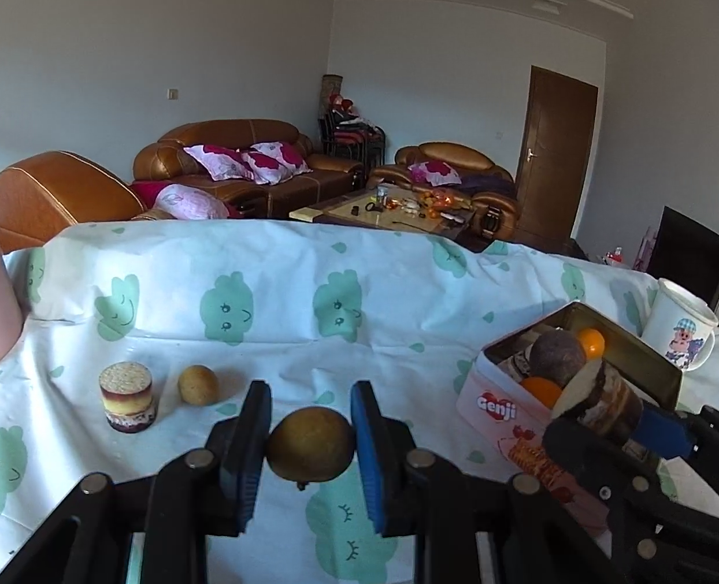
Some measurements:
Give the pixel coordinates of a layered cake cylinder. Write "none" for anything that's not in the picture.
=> column 128, row 396
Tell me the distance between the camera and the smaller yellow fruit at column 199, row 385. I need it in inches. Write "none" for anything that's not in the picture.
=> 7.4 inches
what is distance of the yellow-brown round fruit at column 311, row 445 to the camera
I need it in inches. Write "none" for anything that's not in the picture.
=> 3.7 inches
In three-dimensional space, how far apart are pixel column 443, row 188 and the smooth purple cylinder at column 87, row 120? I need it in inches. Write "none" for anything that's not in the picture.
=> none
